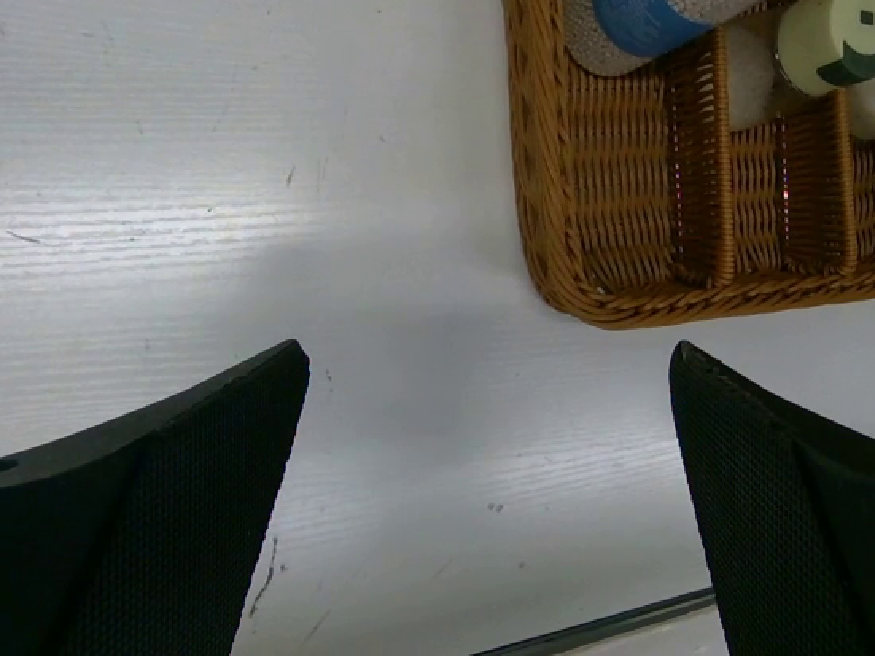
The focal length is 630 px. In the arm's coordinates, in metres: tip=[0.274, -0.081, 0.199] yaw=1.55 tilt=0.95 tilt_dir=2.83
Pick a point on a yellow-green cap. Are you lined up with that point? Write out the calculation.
Yellow-green cap: pixel (843, 34)
Spot straight below the gripper: (365, 314)
Gap right in the picture ≈ 0.195 m
Gap up in the picture ≈ 0.131 m
Picture right, in the arm's axes = (cos(yaw), sin(yaw)) = (cos(1.55), sin(1.55)) = (0.021, 1.000)
Picture up, in the arm's axes = (-sin(yaw), cos(yaw)) = (-1.000, 0.021)
Move = gap right * picture right + gap up * picture up = 0.195 * (0.021, 1.000) + 0.131 * (-1.000, 0.021) = (-0.127, 0.198) m
New position = tip + move = (0.274, -0.081) + (-0.127, 0.198) = (0.147, 0.117) m
Distance to move = sqrt((-0.127)^2 + 0.198^2) = 0.235 m
Lined up (within 0.02 m)? 0.235 >= 0.02, so no
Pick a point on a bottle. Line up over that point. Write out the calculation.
Bottle: pixel (815, 46)
Spot straight below the gripper: (365, 314)
Gap right in the picture ≈ 0.189 m
Gap up in the picture ≈ 0.128 m
Picture right, in the arm's axes = (cos(yaw), sin(yaw)) = (cos(1.55), sin(1.55)) = (0.021, 1.000)
Picture up, in the arm's axes = (-sin(yaw), cos(yaw)) = (-1.000, 0.021)
Move = gap right * picture right + gap up * picture up = 0.189 * (0.021, 1.000) + 0.128 * (-1.000, 0.021) = (-0.124, 0.192) m
New position = tip + move = (0.274, -0.081) + (-0.124, 0.192) = (0.150, 0.111) m
Distance to move = sqrt((-0.124)^2 + 0.192^2) = 0.229 m
Already lined up (within 0.02 m)? 0.229 >= 0.02, so no
